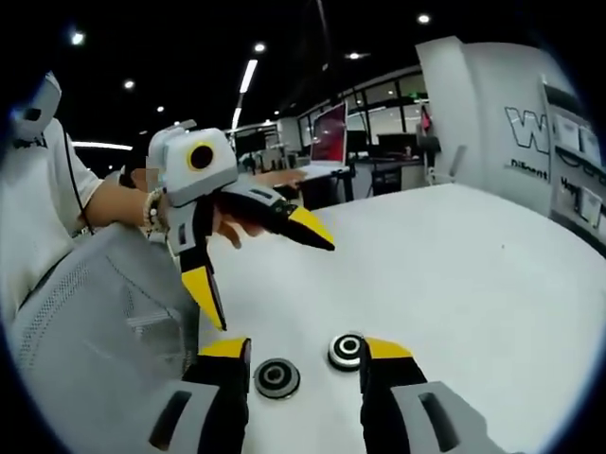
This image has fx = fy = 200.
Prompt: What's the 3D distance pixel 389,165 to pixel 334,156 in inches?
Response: 64.3 in.

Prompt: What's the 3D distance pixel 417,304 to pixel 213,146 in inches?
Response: 11.5 in.

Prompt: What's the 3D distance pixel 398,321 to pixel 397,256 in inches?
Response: 5.8 in.

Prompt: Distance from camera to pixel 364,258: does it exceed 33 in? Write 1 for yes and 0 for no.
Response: 0

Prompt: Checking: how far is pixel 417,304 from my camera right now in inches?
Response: 8.7 in.

